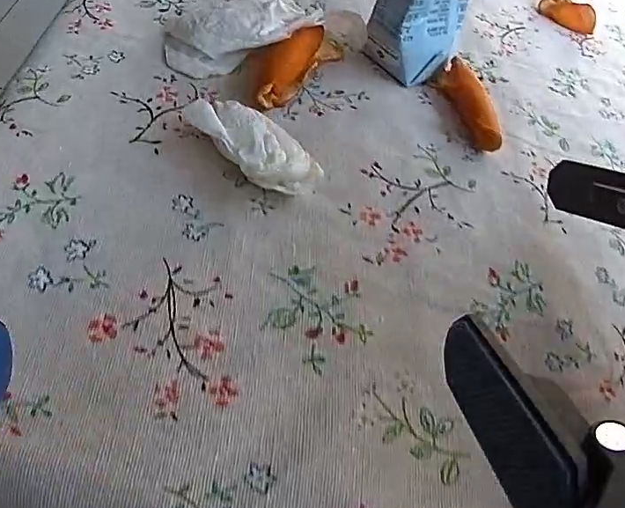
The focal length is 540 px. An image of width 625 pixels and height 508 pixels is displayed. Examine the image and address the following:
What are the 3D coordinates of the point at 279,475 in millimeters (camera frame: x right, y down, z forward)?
(-8, 68, 156)

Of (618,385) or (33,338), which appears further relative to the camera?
(618,385)

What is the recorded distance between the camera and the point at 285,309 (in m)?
0.193

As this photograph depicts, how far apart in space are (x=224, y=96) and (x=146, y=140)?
0.165 feet

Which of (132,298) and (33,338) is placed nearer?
(33,338)

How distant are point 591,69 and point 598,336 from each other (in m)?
0.247

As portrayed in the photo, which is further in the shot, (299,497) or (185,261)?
(185,261)

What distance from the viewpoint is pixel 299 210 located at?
0.221 m

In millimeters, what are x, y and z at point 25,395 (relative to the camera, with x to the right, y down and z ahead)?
(-86, 47, 148)

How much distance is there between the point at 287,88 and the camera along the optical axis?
0.828 ft

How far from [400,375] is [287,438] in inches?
1.85

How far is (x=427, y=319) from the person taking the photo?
0.205 metres

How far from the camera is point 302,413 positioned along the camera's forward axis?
6.73 inches

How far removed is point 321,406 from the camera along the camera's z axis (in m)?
0.174

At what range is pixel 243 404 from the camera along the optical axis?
0.549 feet

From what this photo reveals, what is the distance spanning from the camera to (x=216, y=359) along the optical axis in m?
0.175

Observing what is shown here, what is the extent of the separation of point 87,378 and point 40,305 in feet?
0.105

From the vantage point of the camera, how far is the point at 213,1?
30.5 centimetres

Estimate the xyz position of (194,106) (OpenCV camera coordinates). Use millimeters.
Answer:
(-48, -60, 213)

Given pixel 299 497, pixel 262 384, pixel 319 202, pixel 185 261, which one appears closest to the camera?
pixel 299 497

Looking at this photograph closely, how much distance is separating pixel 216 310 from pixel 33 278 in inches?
2.58

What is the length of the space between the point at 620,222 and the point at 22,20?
113.1cm

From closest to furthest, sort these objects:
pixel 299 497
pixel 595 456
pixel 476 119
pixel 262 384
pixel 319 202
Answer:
1. pixel 595 456
2. pixel 299 497
3. pixel 262 384
4. pixel 319 202
5. pixel 476 119
